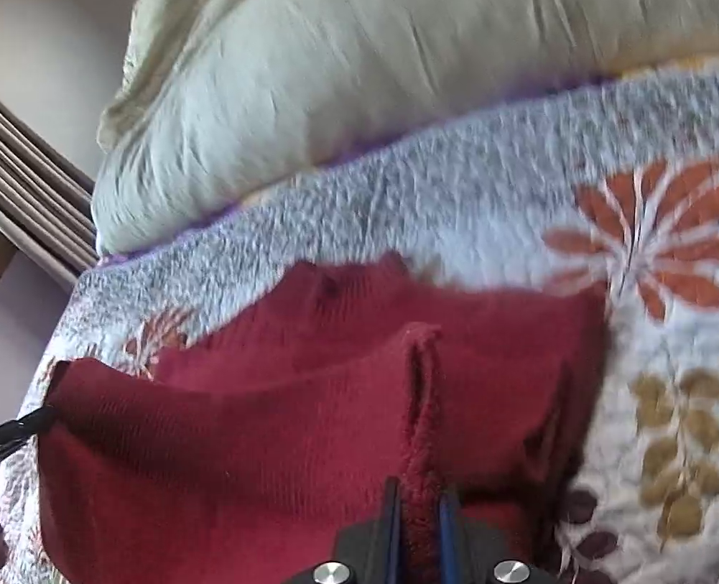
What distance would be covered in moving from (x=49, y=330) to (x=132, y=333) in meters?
0.94

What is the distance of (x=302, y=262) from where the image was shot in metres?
0.48

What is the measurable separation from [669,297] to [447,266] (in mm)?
187

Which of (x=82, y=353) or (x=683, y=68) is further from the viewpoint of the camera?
(x=82, y=353)

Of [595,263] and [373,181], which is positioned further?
[373,181]

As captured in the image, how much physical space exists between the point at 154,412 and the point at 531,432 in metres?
0.20

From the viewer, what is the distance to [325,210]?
53.3 cm

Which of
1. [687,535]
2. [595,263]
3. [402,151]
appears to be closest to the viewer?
[687,535]

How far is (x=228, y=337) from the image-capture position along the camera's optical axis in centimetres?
48.2

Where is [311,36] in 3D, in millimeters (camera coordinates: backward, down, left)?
(-477, -316, 67)

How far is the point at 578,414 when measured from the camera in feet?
0.68

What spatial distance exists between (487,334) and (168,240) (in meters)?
0.71

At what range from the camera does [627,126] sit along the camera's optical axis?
0.33 metres

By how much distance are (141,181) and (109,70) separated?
1249 millimetres

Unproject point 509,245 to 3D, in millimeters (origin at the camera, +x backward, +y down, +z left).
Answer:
(-344, -41, -120)

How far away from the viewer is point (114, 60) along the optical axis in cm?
148.3

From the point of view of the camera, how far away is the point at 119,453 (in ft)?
0.71

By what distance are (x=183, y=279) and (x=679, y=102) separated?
2.260 ft

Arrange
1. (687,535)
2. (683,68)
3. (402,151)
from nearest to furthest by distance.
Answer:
(687,535) < (683,68) < (402,151)

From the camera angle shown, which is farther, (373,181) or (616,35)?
(373,181)

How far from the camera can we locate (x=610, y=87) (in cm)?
38.1

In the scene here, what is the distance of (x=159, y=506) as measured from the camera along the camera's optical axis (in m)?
0.19

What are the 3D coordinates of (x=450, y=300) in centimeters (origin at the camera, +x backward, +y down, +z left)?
(-33.2, 0.6, -6.9)
